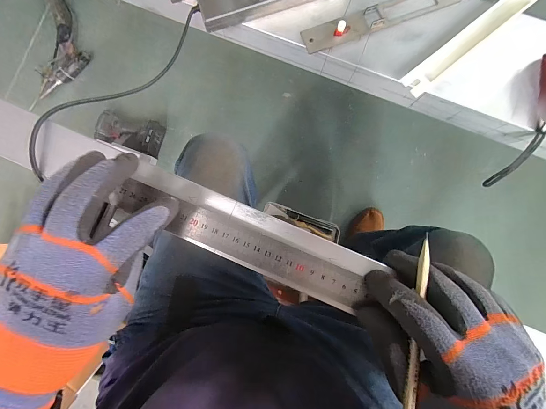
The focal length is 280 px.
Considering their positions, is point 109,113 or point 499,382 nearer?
point 499,382

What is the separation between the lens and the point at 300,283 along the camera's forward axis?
0.24m

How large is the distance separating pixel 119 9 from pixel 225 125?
1.844 feet

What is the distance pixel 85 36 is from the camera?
0.94 m

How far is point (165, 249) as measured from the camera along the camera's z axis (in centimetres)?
44.2

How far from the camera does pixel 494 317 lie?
0.691 feet

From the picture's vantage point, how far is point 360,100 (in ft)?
3.10

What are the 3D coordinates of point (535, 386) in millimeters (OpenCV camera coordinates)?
(165, 114, 188)

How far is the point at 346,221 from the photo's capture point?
3.087 feet

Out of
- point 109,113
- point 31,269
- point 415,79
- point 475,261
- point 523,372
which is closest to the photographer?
point 31,269

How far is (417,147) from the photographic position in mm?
962

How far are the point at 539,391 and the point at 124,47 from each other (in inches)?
49.78

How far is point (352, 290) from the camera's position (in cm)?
24.3

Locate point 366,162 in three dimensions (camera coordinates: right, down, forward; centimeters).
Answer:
(32.3, -14.9, 96.9)

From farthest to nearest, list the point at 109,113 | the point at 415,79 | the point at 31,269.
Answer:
1. the point at 109,113
2. the point at 415,79
3. the point at 31,269

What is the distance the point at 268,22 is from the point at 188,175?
263 millimetres

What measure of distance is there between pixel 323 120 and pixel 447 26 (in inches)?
23.37

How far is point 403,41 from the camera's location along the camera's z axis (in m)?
0.37

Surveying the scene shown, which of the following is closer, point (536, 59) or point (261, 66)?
point (536, 59)

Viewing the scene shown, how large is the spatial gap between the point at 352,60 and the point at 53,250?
1.258 feet

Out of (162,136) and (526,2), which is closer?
(526,2)

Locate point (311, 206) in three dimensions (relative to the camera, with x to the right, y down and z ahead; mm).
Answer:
(129, 3, 948)

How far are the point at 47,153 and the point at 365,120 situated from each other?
0.92 m
